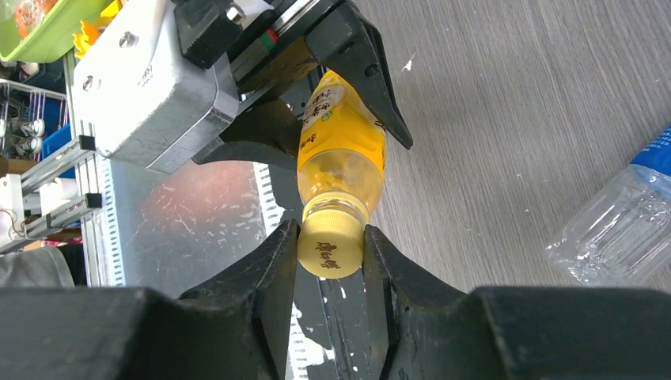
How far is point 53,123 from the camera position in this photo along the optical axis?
222.9 centimetres

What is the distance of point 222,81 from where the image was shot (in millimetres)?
104

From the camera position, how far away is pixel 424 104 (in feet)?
1.229

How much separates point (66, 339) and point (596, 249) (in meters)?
0.315

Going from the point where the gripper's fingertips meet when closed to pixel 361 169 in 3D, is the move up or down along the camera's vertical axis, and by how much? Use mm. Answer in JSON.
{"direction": "up", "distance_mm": 28}

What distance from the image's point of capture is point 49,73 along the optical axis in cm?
210.4

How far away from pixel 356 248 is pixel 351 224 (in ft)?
0.033

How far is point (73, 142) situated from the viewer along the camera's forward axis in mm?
664

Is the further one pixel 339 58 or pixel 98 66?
pixel 339 58

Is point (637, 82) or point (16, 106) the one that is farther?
point (16, 106)

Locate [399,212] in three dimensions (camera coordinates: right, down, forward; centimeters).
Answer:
(6.9, 2.4, 38.4)

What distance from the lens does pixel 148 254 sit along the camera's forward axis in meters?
0.582

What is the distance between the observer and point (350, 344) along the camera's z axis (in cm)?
40.6

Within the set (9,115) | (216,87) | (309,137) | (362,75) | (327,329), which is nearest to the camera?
(216,87)

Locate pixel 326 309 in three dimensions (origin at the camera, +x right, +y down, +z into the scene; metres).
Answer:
(-0.014, 0.147, 0.423)

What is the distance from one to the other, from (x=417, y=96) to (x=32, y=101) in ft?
9.121

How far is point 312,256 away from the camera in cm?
14.0

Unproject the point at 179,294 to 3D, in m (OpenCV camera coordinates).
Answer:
(-0.253, 0.166, 0.543)

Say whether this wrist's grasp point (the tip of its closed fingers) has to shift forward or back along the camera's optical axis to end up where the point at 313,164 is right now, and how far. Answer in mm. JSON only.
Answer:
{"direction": "forward", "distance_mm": 30}

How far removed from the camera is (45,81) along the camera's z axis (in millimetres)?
2123

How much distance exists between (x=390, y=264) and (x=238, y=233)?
0.427 m

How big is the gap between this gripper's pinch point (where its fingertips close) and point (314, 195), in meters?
0.018

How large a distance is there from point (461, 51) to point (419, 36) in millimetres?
51

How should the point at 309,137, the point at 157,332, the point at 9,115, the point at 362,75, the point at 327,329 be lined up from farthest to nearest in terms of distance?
the point at 9,115
the point at 327,329
the point at 309,137
the point at 362,75
the point at 157,332

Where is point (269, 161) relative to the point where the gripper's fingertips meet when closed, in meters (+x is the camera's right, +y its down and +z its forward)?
(-0.038, -0.034, 0.057)

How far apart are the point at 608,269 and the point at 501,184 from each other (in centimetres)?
11.3

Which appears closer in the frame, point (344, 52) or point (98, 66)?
point (98, 66)
